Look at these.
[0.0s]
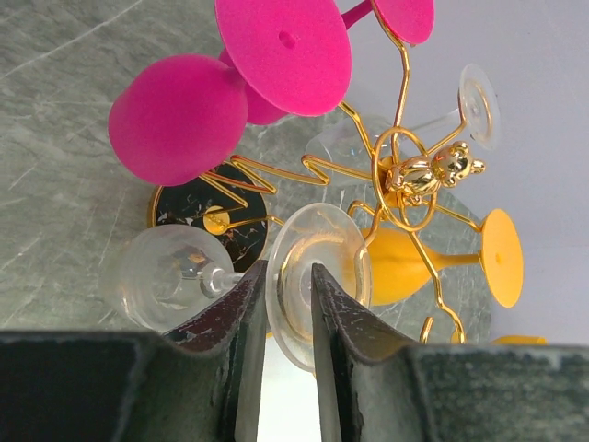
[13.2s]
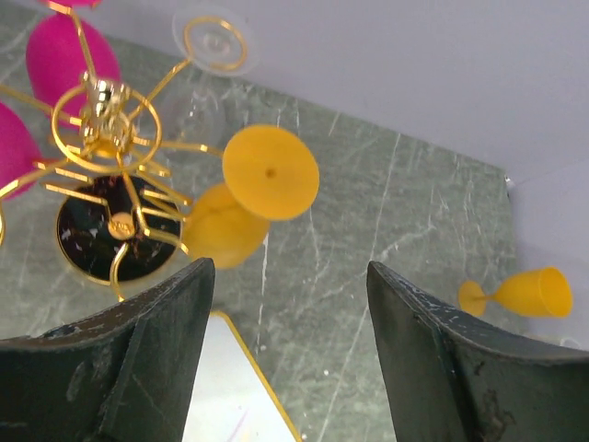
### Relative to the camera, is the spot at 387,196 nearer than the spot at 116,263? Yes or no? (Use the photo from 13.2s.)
No.

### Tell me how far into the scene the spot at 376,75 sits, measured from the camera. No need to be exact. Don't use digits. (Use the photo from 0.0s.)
Fifty-seven centimetres.

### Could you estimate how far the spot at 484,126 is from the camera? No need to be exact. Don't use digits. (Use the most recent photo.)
Seventy-one centimetres.

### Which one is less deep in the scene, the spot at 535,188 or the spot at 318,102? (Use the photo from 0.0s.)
The spot at 318,102.

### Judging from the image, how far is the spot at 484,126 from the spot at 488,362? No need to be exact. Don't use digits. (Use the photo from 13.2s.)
Seventy-seven centimetres.

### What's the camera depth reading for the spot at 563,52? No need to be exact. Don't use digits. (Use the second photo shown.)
Fifty-two centimetres.

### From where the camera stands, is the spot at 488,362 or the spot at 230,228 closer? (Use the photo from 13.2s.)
The spot at 488,362.

